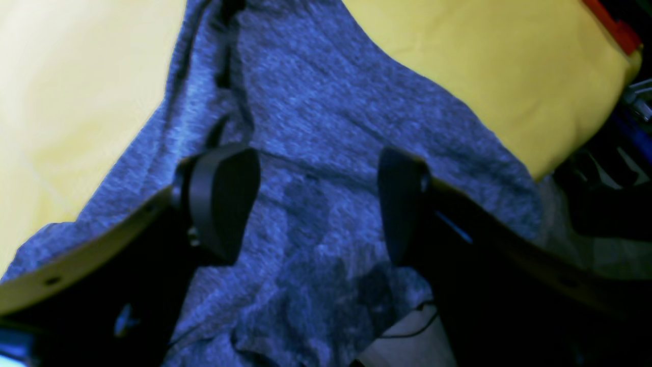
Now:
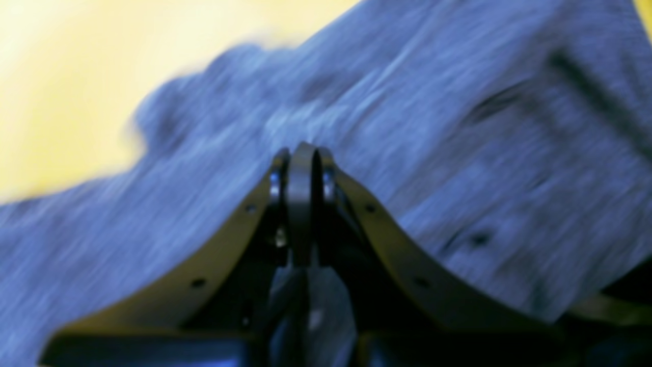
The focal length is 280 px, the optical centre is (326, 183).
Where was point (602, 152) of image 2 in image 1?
[342, 206]
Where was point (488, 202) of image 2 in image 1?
[251, 283]
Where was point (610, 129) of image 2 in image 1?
[341, 184]
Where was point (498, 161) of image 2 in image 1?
[251, 246]
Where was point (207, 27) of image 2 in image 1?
[34, 221]
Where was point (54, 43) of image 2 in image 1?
out of view
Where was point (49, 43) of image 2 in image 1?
out of view
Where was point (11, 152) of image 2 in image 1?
out of view
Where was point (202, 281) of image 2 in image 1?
on the gripper
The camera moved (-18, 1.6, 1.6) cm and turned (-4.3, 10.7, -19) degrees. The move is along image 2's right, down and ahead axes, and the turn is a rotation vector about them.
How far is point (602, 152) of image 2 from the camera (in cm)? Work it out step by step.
Same point in image 1: (342, 206)
Lens distortion: small
Without the rotation = (342, 206) rotated by (4.3, -10.7, 19) degrees = (285, 181)
Disparity in x = 285 - 602 = -317 px
Pixels from centre = 285 - 326 = -41 px
Depth = (focal length * move right - pixels from centre * move ahead) / disparity = (280 * (-18) - (-41) * 1.6) / (-317) = (-5040 - (-65.6)) / (-317) = -4974.4 / (-317) = 15.7 cm
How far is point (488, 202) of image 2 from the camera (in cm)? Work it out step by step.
Same point in image 1: (251, 283)
Lens distortion: small
Without the rotation = (251, 283) rotated by (4.3, -10.7, 19) degrees = (167, 227)
Disparity in x = 167 - 488 = -321 px
Pixels from centre = 167 - 326 = -159 px
Depth = (focal length * move right - pixels from centre * move ahead) / disparity = (280 * (-18) - (-159) * 1.6) / (-321) = (-5040 - (-254.4)) / (-321) = -4785.6 / (-321) = 14.9 cm
